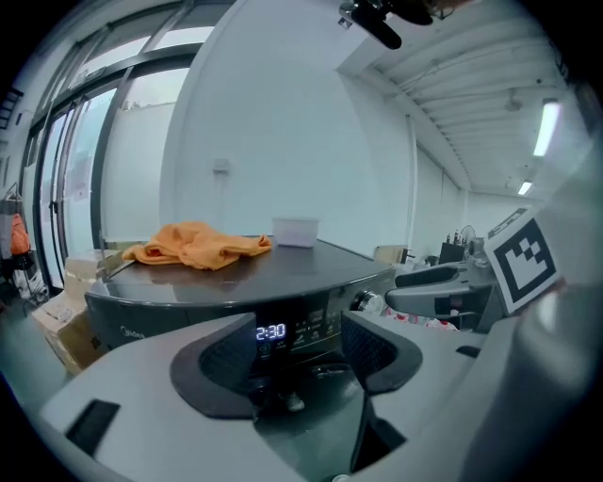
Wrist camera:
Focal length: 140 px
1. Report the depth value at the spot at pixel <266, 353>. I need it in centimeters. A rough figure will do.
That's 17 centimeters.
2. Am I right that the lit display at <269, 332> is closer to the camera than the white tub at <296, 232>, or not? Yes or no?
Yes.
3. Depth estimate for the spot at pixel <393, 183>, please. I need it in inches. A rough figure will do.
Looks like 49 inches.
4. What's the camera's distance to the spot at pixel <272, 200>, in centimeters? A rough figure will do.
That's 87 centimeters.
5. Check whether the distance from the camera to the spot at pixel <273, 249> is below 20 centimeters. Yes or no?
No.
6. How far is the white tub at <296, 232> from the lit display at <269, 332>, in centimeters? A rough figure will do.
My estimate is 31 centimeters.
